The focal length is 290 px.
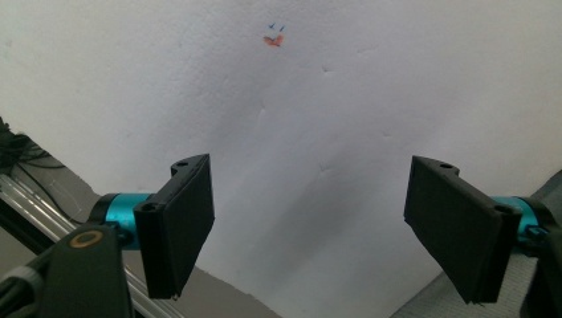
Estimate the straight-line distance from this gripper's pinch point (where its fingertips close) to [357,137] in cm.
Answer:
4.8

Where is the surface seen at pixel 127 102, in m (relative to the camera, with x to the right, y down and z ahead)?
(-0.087, -0.032, 0.163)

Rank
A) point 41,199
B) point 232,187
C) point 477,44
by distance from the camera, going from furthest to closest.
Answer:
point 41,199
point 232,187
point 477,44

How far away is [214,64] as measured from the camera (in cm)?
15.1

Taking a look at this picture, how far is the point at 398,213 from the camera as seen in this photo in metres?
0.15

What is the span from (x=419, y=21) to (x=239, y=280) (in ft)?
0.56

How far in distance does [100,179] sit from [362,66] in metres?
0.17

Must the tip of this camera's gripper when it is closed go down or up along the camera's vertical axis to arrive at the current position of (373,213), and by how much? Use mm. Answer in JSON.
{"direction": "down", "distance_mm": 22}

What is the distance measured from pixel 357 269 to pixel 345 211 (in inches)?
1.40

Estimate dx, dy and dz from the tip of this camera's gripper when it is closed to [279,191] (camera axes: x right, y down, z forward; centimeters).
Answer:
(-1.1, 1.0, 4.6)

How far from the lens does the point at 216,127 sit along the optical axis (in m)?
0.16

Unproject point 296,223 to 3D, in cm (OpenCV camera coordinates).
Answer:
(0.8, 3.6, 16.2)

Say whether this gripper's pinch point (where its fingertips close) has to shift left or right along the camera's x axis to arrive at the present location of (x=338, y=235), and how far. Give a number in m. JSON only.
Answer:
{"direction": "right", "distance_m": 0.022}

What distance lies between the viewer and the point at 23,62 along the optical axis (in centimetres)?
16.8

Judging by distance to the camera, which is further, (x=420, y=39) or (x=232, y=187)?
(x=232, y=187)

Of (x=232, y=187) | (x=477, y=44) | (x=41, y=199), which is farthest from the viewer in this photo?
(x=41, y=199)

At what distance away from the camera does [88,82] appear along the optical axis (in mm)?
165

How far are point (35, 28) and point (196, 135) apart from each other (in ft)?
0.37

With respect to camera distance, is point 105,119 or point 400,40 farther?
point 105,119

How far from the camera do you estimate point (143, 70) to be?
15.8 centimetres

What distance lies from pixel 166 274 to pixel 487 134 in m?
0.15

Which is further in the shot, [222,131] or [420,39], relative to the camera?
[222,131]

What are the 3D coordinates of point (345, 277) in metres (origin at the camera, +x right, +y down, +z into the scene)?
(0.037, 0.068, 0.164)

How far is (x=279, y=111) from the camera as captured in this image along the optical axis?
15.1cm

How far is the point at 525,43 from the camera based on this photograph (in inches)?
5.01

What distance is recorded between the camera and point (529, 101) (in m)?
0.13

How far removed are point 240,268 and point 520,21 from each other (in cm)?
18.8
